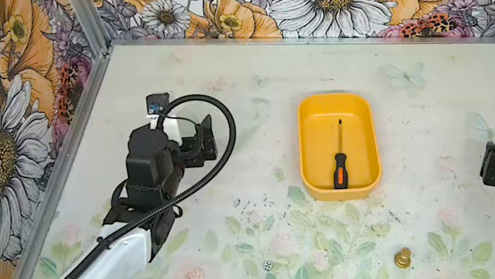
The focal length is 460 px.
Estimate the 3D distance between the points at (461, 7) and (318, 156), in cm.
55.8
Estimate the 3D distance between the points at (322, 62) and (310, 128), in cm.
22.6
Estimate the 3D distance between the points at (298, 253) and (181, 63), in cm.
58.3
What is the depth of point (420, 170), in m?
1.01
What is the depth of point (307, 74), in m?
1.18
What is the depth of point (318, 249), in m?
0.89
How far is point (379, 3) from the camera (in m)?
1.19
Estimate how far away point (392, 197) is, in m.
0.95
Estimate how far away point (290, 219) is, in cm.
92.4
